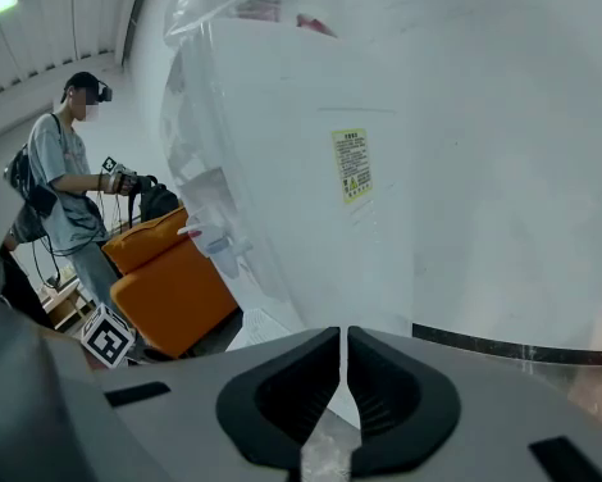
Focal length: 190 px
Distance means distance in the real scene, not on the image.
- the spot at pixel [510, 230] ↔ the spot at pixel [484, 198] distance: 93 mm.
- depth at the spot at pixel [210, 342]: 823 mm.
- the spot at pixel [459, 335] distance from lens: 443 mm.
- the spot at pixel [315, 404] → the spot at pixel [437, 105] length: 446 mm.
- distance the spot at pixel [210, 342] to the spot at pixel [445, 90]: 1158 mm.
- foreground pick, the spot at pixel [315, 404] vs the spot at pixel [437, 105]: The spot at pixel [315, 404].
